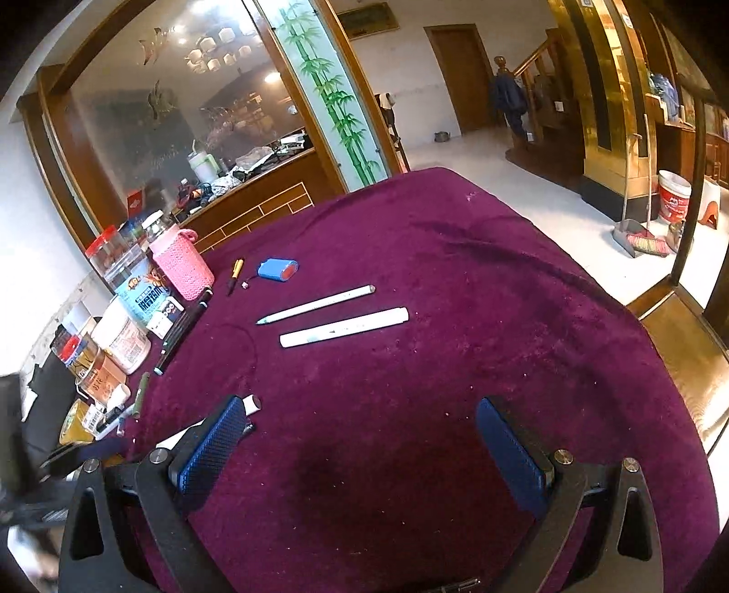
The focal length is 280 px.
Q: From the camera's point of view, is the spot at pixel [325, 167] or the pink-sleeved bottle near [182, 265] farther away?
A: The spot at pixel [325, 167].
Q: what depth is the blue case near [278, 269] at
A: 38.4 cm.
Q: How much is the distance from the blue case near [278, 269] to the pink-sleeved bottle near [182, 265]?
A: 21.2 cm.
Q: Give me the depth of the spot at pixel [277, 95].
A: 90.7 cm.
Q: which is deeper the spot at pixel [220, 163] or the spot at pixel [429, 163]
A: The spot at pixel [429, 163].
Q: What distance separates the spot at pixel [439, 405] from the camera?
A: 17.6 cm.
